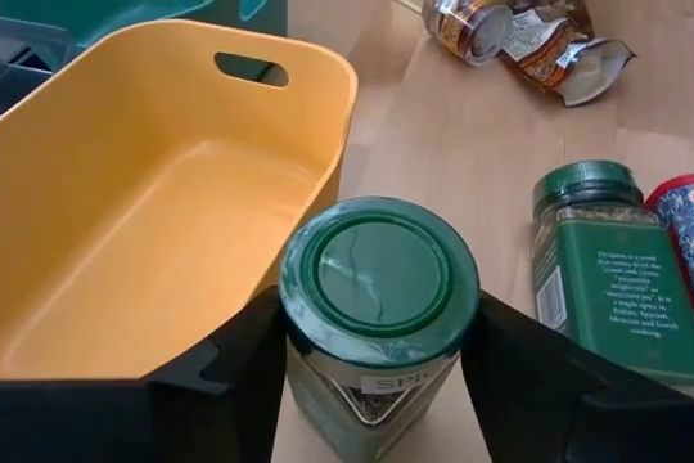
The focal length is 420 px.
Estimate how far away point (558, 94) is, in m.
0.278
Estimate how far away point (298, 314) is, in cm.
9.2
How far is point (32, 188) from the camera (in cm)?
20.5
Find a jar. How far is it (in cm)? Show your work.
Pixel: (379, 277)
Opposite edges: (290, 336), (470, 320)
Size in pixels = √((470 - 290)² + (336 - 320)²) = 181 px
Physical size ≈ 4.0 cm
Distance from the camera = focal length × physical size / size in pixels = 420 × 4.0 / 181 = 9.3 cm
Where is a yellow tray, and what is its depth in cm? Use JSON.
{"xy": [106, 217], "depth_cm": 24.4}
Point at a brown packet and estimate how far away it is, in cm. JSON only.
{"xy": [571, 62], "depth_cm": 26.6}
